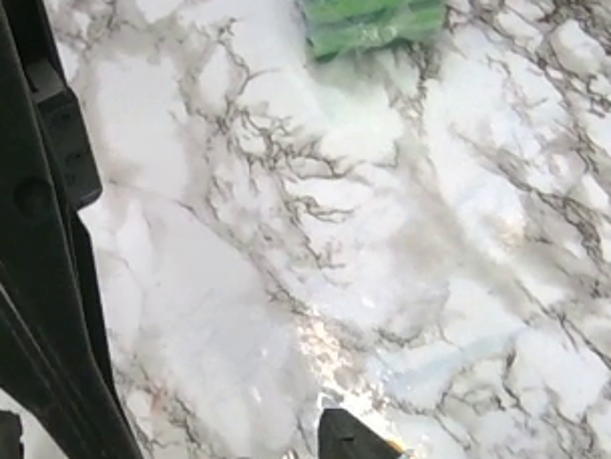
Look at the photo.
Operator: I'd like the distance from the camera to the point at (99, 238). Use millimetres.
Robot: 426 mm
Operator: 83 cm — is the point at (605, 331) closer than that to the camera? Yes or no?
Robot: yes
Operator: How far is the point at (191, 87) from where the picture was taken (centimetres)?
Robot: 48.1 cm
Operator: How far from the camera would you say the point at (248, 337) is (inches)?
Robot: 14.9 in
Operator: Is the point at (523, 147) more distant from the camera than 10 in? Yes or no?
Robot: yes
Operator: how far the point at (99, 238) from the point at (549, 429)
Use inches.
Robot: 9.7 in
